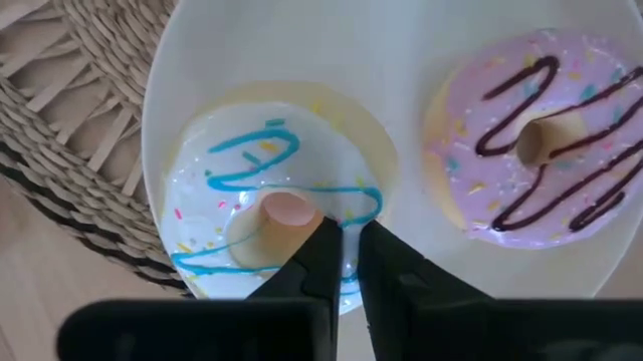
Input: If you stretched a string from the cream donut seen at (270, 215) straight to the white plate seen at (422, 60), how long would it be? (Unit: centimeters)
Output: 8.9 cm
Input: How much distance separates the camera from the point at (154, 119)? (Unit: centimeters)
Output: 12.4 cm
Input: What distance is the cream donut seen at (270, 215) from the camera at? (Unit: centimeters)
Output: 11.9 cm
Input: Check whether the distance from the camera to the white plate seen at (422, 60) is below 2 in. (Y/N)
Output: N
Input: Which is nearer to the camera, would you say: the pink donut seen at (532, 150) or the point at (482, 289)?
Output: the pink donut seen at (532, 150)
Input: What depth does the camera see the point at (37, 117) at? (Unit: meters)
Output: 0.144 m
